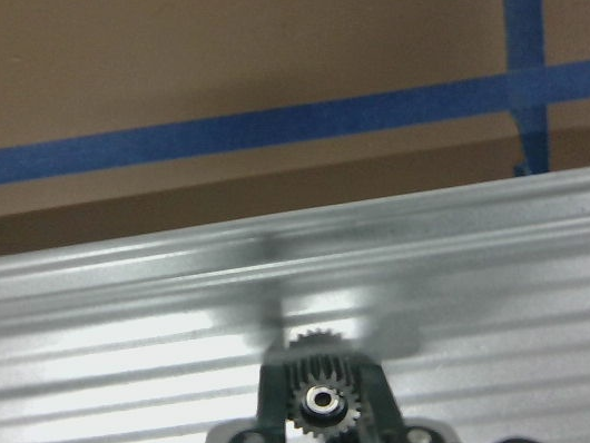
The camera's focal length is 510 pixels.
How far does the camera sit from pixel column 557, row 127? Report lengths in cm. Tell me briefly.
From where the picture was taken, pixel column 557, row 127 is about 14.0 cm away.
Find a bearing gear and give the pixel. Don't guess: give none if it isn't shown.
column 320, row 397
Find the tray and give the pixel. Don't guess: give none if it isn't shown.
column 92, row 313
